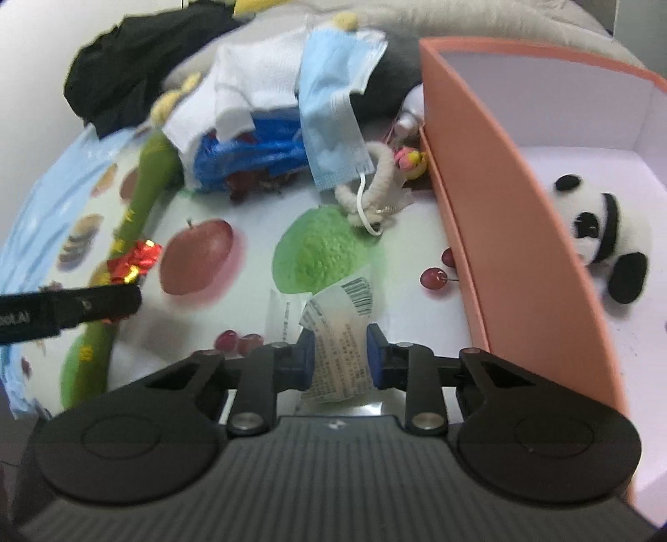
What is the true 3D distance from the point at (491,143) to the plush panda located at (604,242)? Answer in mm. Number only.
125
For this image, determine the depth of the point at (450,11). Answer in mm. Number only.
400
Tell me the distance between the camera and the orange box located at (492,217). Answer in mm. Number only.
130
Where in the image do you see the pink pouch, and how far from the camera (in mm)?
No pink pouch in this image.
